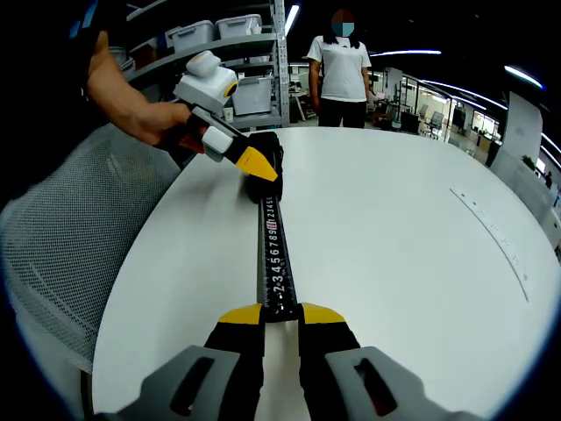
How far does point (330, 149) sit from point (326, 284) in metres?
0.349

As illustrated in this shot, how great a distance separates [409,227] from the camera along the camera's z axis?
0.205m

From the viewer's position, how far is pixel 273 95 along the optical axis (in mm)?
1097

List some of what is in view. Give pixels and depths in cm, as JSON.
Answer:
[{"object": "blade", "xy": [273, 254], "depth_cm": 15.5}, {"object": "case", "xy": [266, 189], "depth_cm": 23.9}, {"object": "person", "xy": [344, 67], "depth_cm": 90.3}]

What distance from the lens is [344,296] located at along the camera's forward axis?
0.147m

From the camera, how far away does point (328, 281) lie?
160mm

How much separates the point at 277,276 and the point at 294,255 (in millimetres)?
52

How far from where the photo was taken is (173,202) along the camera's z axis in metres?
0.275

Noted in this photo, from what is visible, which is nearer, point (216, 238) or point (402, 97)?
point (216, 238)

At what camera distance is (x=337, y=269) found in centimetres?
16.9

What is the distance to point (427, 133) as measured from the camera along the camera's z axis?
3507 mm

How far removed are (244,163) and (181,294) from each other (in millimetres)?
160

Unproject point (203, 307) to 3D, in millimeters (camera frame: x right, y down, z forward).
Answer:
(-72, 82, 141)

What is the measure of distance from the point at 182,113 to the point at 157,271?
0.197 m

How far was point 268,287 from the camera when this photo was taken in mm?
128

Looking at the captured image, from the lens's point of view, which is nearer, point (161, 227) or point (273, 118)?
point (161, 227)

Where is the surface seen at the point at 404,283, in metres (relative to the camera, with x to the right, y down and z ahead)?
(0.119, 0.067, 0.147)

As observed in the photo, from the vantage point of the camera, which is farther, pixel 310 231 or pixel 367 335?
pixel 310 231
